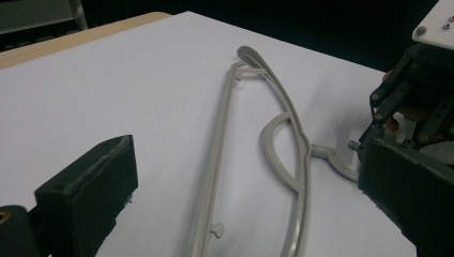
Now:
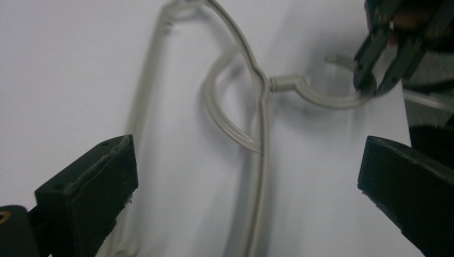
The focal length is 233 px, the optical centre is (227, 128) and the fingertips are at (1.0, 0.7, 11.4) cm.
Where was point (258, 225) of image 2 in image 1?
[302, 242]
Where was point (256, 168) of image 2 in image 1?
[301, 205]
